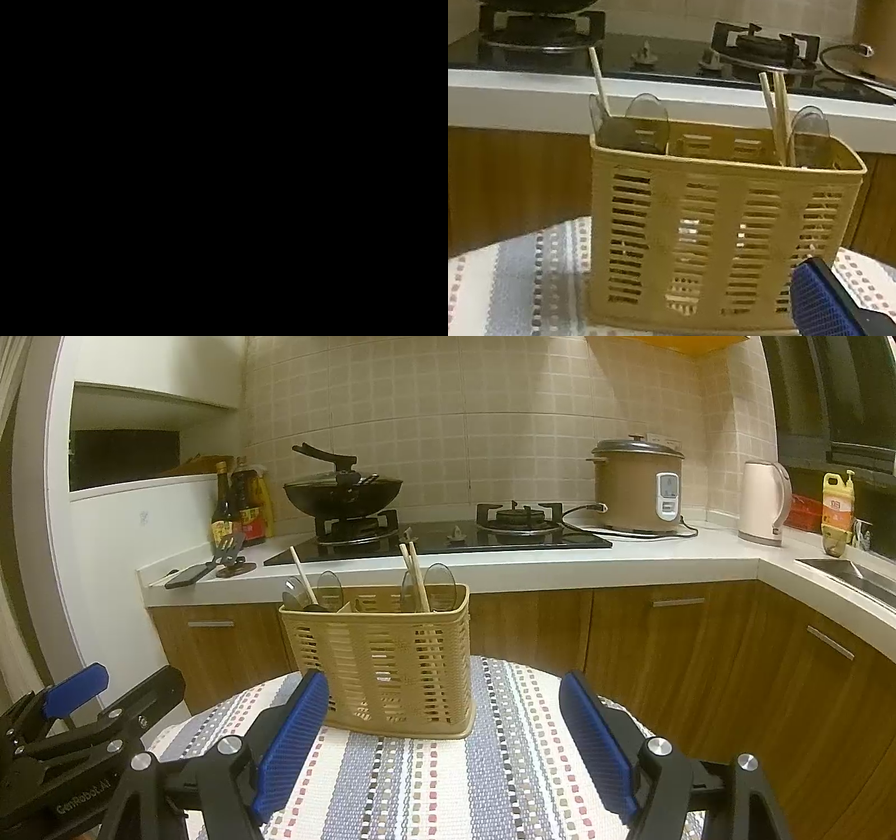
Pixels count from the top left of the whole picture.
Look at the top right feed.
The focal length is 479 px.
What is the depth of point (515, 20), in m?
0.81
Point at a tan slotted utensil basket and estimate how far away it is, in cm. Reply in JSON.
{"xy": [717, 237], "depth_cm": 30.8}
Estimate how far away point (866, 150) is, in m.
0.59
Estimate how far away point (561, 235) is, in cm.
46.2
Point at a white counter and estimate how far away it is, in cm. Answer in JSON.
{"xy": [487, 89], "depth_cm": 53.4}
